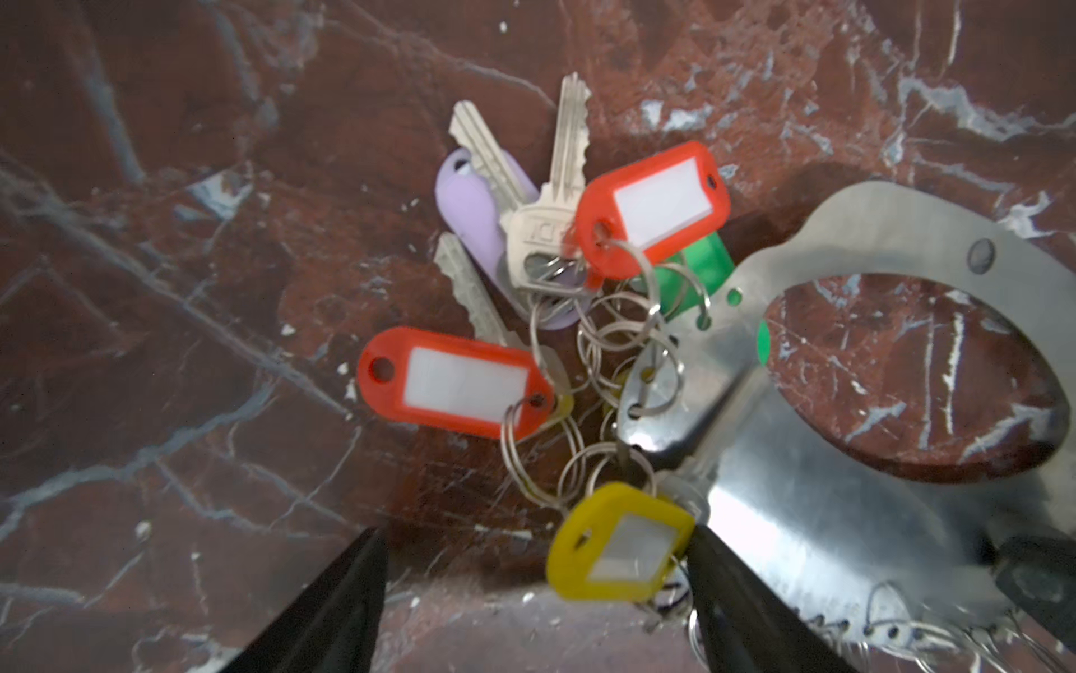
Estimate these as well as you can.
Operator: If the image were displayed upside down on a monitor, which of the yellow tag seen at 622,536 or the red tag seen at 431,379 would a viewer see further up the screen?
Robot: the yellow tag
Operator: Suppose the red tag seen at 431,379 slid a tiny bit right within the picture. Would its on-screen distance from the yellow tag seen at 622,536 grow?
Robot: no
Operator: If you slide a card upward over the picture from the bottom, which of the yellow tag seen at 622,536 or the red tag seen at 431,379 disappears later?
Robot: the red tag
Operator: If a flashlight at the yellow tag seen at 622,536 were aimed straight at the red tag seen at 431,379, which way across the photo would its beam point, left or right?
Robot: left
